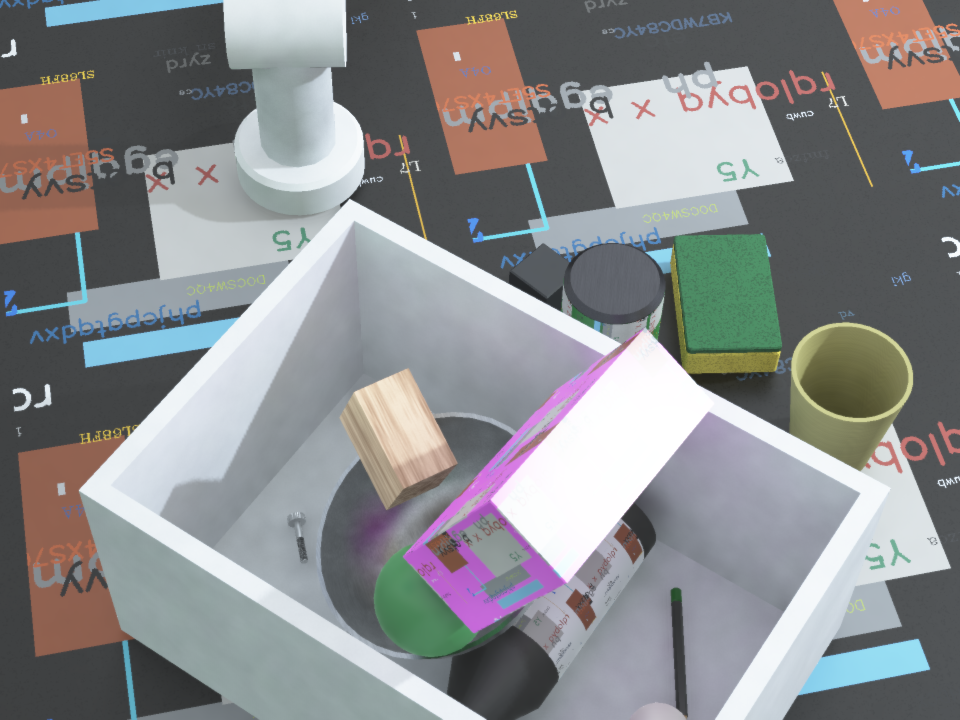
Input: From the camera, how far is the box at <559, 483>? Reply in plain English.
Output: That's 0.99 m.
Input: I need the actual distance from point <621, 527> to the cup at <847, 387>, not the on-screen one. Reply in plain English.
Output: Straight line: 0.21 m.
Input: What's the 3D distance the box at <559, 483> to the bolt at <297, 524>? Reply in plain English.
Output: The distance is about 0.30 m.
